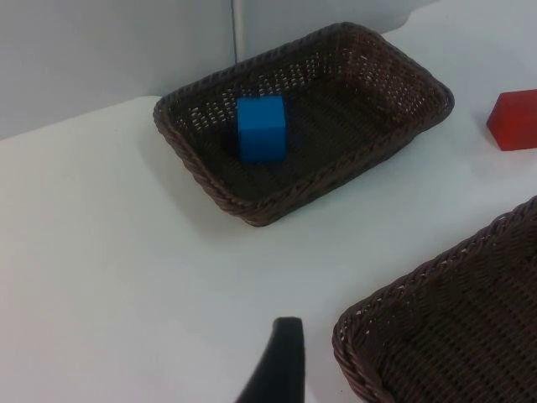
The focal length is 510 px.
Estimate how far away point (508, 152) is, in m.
0.609
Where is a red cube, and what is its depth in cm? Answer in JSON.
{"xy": [512, 123], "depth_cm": 58.1}
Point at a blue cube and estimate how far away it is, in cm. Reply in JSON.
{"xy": [260, 115], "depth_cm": 54.4}
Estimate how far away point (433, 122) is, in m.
0.547
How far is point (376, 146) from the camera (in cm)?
51.9
